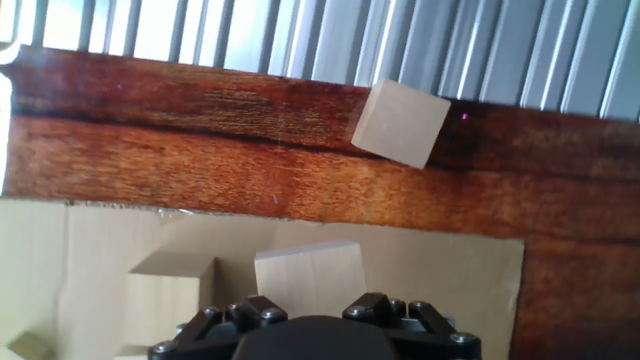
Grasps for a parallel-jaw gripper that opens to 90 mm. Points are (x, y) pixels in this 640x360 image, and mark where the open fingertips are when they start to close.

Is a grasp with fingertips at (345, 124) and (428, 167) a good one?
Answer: Yes

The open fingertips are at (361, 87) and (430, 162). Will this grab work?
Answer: Yes

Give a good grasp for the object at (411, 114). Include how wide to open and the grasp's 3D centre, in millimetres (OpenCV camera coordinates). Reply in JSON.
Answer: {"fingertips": [[353, 108], [438, 141]], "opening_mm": 79, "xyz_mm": [63, -44, 391]}

